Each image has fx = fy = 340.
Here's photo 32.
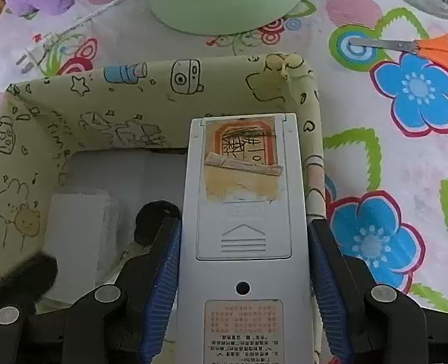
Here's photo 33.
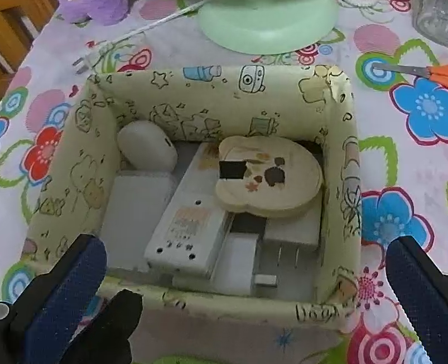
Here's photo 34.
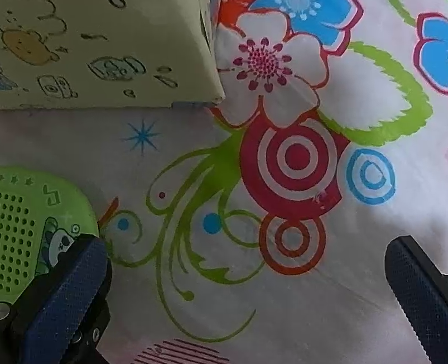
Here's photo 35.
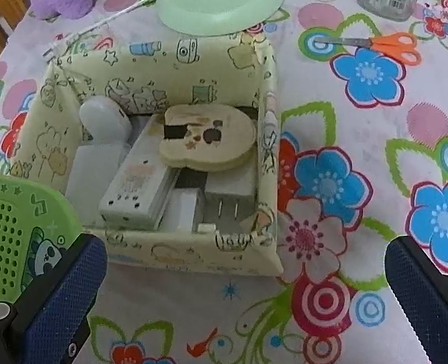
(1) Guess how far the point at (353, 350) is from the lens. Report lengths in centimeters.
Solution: In camera coordinates, the point at (353, 350) has a depth of 23.1 cm.
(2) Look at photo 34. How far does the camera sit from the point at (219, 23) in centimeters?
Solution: Along the camera's viewing axis, the point at (219, 23) is 17.9 cm out.
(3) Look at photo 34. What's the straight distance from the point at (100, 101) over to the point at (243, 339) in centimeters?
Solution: The distance separating the point at (100, 101) and the point at (243, 339) is roughly 12.7 cm.
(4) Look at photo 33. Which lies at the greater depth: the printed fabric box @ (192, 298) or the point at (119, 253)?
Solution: When the printed fabric box @ (192, 298) and the point at (119, 253) are compared by camera distance, the farther is the point at (119, 253).
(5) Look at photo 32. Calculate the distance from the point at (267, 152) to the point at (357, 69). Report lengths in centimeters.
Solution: The estimated distance from the point at (357, 69) to the point at (267, 152) is 18.9 cm.
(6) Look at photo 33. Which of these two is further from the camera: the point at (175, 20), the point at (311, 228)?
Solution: Between the point at (175, 20) and the point at (311, 228), the greater distance from the camera belongs to the point at (175, 20).
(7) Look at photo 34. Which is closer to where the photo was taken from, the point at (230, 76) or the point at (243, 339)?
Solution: Checking the point at (230, 76) against the point at (243, 339), the one with less depth is the point at (243, 339).
